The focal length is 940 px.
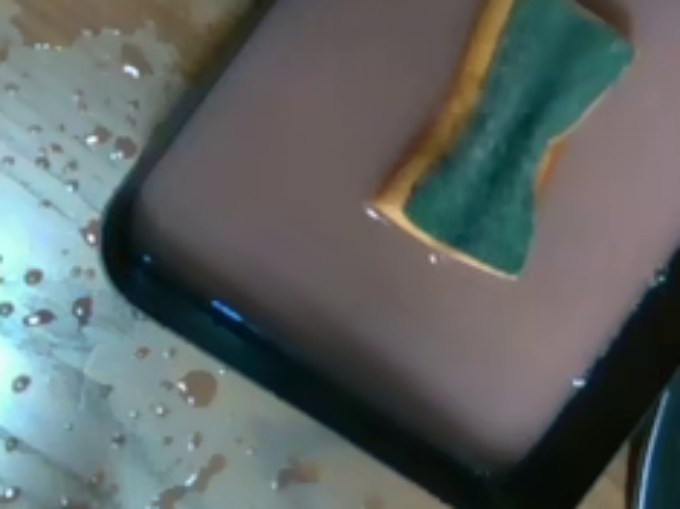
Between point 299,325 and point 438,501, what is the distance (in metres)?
0.09

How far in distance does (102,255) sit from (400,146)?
10.7 centimetres

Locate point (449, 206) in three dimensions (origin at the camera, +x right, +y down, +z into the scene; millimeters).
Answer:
(36, -16, 308)

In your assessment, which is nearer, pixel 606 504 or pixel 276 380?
pixel 276 380

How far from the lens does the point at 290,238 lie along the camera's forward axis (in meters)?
0.33

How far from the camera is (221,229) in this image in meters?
0.32

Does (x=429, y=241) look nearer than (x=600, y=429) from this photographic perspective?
Yes

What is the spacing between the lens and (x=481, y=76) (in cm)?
30.5

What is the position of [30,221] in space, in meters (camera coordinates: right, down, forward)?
(-0.101, -0.011, 0.310)

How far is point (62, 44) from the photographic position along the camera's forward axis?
0.978 feet

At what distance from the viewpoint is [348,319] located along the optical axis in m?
0.34

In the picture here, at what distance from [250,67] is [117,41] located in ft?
0.14

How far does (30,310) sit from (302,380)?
95 millimetres

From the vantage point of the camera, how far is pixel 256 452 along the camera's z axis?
1.128 feet

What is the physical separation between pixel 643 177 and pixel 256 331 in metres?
0.15

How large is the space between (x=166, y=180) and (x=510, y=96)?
0.12 meters

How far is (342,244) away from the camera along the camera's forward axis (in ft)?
1.08

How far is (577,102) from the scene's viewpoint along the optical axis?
0.31 m

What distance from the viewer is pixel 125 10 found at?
0.30 meters

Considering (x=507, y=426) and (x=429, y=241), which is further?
(x=507, y=426)

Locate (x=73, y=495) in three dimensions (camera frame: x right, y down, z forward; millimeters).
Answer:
(-92, 83, 335)
